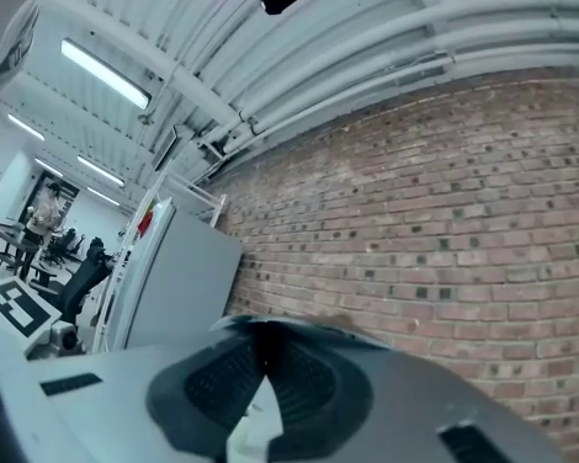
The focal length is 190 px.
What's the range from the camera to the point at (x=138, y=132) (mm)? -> Approximately 2154 mm.
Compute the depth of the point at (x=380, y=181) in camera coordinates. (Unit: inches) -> The depth is 34.3 in.
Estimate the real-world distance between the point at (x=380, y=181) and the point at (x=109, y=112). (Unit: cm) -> About 373.7 cm apart.
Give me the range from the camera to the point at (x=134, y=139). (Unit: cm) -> Looks like 231.3 cm.
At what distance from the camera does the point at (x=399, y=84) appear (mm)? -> Estimated at 1033 mm.
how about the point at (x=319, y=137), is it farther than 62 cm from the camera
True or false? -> true
